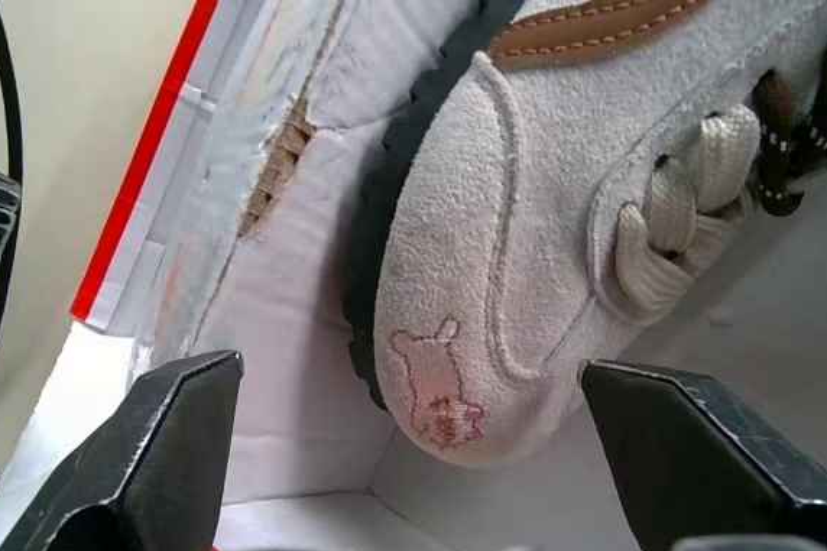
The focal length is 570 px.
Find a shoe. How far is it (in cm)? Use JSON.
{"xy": [587, 151], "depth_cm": 10.0}
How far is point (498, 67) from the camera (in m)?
0.101
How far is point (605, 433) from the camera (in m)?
0.096
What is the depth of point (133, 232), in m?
0.213
